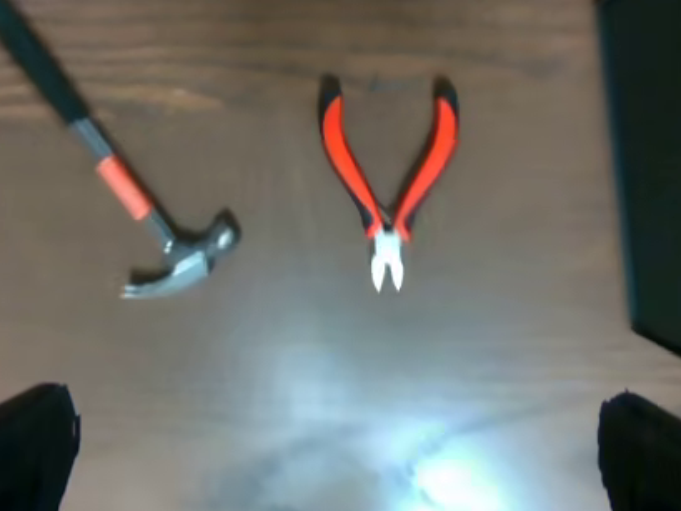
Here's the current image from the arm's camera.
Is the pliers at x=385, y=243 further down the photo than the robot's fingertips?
no

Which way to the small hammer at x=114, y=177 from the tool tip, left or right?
left

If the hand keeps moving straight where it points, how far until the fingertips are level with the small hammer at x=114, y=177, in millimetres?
192 mm

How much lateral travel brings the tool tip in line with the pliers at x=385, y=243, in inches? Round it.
right by 1 in

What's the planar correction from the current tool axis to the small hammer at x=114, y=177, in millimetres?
left by 118 mm, down by 28 mm

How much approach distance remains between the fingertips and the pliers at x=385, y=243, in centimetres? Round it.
18 cm

